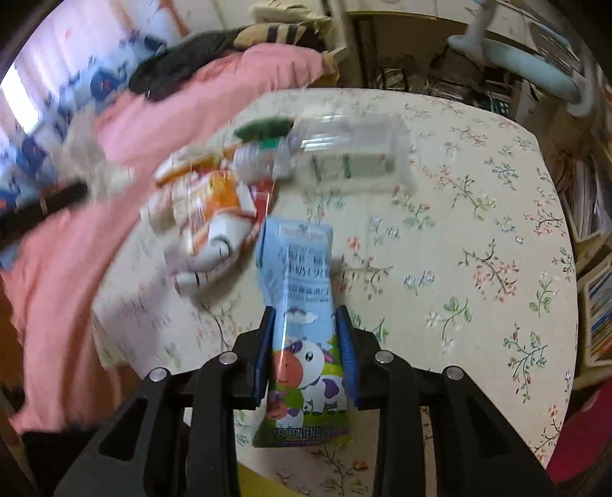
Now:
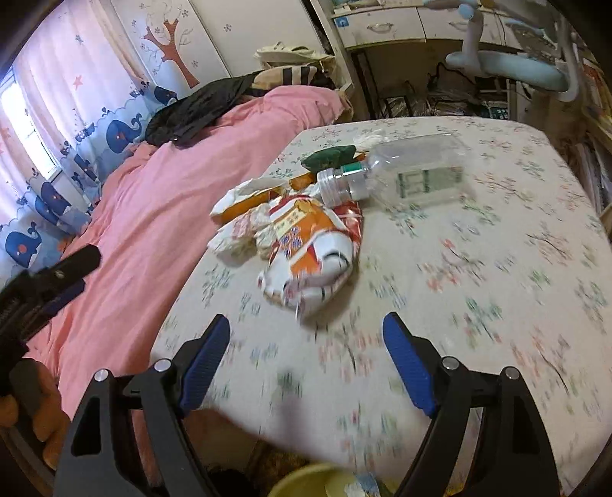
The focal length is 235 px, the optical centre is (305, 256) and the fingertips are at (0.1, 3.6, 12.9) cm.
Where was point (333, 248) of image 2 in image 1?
[222, 233]
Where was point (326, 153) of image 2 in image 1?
[259, 123]
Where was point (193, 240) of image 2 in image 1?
[134, 204]
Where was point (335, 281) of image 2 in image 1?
[214, 268]
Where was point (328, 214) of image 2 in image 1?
[239, 192]
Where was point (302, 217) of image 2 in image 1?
[209, 193]
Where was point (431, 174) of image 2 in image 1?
[352, 160]
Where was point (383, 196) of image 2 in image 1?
[302, 177]
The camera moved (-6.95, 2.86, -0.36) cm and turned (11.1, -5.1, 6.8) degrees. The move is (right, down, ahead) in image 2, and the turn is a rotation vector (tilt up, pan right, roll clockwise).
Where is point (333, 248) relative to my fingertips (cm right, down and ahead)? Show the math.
In image 1: (222, 233)
Lens distortion: small
Corrected for the turn = (222, 233) rotated by (-11.1, 5.1, -6.8) degrees = (245, 287)
Shift in x = 245 − 333 = -88 px
Pixels from centre = 245 − 305 = -60 px
Depth = (focal length × move right − pixels from centre × move ahead) ÷ shift = (235 × (-6.95) − (-60) × (-0.36)) ÷ (-88) = (-1633.25 − 21.6) ÷ (-88) = -1654.85 ÷ (-88) = 18.8 cm
Right of the camera = (x − centre x) × depth ÷ focal length = (333 − 305) × 18.8 ÷ 235 = 2.2 cm
Down from the camera = (y − centre y) × depth ÷ focal length = (248 − 256) × 18.8 ÷ 235 = -0.6 cm
From the fingertips = (right, down, depth) − fingertips = (2.2, -0.6, 18.8) − (0.1, 3.6, 12.9) = (2.1, -4.2, 5.9) cm
Would the fingertips close on that exact spot? no
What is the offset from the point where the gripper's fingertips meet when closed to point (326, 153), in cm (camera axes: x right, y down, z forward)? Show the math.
In image 1: (259, 123)
Lens distortion: too large to triangulate
Depth ≈ 26.2 cm
Right of the camera ≈ 2.5 cm
Down from the camera ≈ -12.3 cm
From the fingertips = (right, down, depth) − fingertips = (2.5, -12.3, 26.2) − (0.1, 3.6, 12.9) = (2.4, -15.9, 13.3) cm
Would the fingertips close on that exact spot? no
